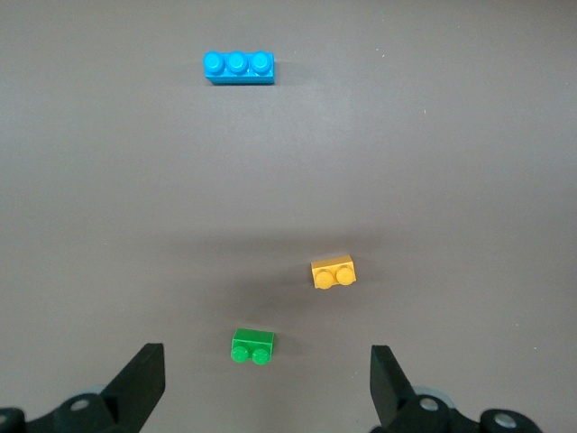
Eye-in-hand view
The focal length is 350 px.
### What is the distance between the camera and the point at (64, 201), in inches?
It's 21.3 inches away.

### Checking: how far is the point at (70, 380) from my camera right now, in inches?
That's 23.2 inches.

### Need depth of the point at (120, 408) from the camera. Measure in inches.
Approximately 4.5 inches.

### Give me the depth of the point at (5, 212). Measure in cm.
Roughly 54.3 centimeters.

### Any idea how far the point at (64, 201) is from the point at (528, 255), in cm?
My estimate is 73.7 centimeters.

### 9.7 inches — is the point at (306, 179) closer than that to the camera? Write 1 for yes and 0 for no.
0

